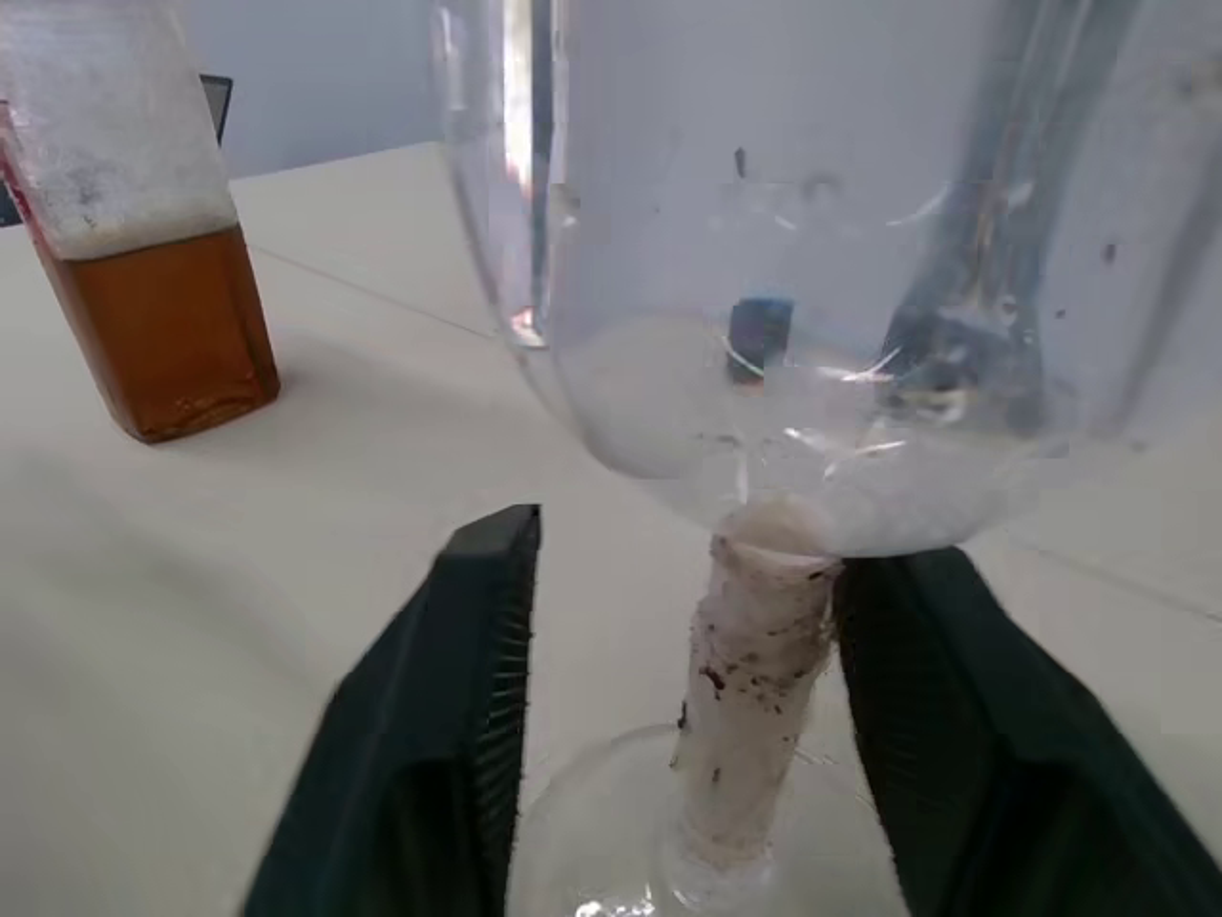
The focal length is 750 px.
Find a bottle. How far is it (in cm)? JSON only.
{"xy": [107, 142], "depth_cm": 23.3}
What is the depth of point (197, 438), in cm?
26.7
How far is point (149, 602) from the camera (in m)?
0.190
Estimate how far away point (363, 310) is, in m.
0.362
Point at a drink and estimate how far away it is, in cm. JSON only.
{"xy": [146, 295], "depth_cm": 24.9}
